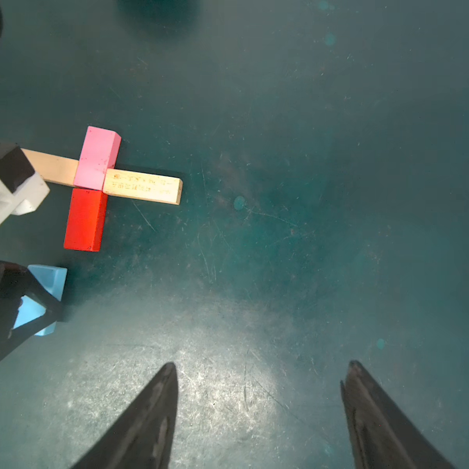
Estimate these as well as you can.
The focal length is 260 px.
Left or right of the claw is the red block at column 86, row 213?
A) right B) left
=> B
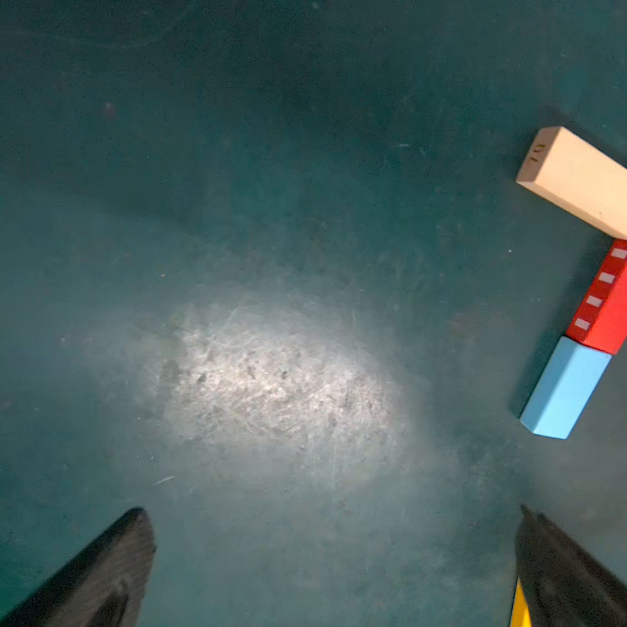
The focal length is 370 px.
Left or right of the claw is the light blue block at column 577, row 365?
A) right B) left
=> A
